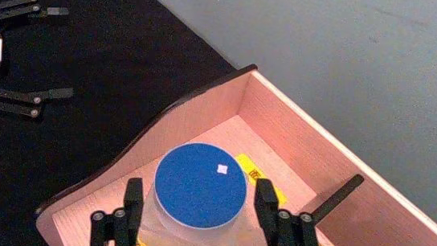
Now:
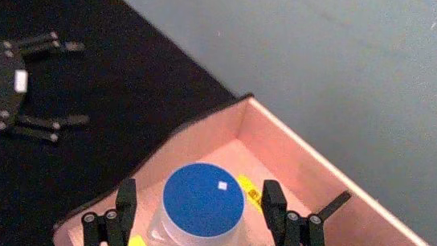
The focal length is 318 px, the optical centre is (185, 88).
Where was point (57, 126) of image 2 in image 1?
[38, 101]
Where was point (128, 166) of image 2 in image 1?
[118, 144]
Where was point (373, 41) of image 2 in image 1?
[391, 8]
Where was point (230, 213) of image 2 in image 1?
[231, 200]
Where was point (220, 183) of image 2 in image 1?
[219, 167]
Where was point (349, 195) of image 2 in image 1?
[362, 179]
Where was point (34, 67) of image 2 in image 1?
[15, 34]
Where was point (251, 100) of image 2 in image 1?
[254, 74]
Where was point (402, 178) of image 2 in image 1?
[410, 158]
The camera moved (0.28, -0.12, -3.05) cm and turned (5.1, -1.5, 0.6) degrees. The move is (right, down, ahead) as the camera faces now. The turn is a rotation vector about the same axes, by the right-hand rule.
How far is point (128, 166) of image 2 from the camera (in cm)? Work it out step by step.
Match in image 1: (118, 144)
Lens distortion: small
Corrected for the turn = (118, 144) rotated by (-5.1, 1.5, -0.6) degrees = (126, 174)
Parallax in y = 174 - 166 = 8 px, too small to triangulate
Depth by eye ≈ 38.0 cm
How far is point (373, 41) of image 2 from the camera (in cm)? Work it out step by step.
Match in image 1: (391, 8)
Lens distortion: small
Corrected for the turn = (391, 8) rotated by (-5.1, 1.5, -0.6) degrees = (398, 34)
Parallax in x = 398 - 373 = 25 px
Pixels from centre = 398 - 185 = 213 px
Depth = (focal length * move right - pixels from centre * move ahead) / parallax = (318 * 0.28 - 213 * (-3.05)) / 25 = (89.04 - (-649.65)) / 25 = 738.69 / 25 = 29.5 cm
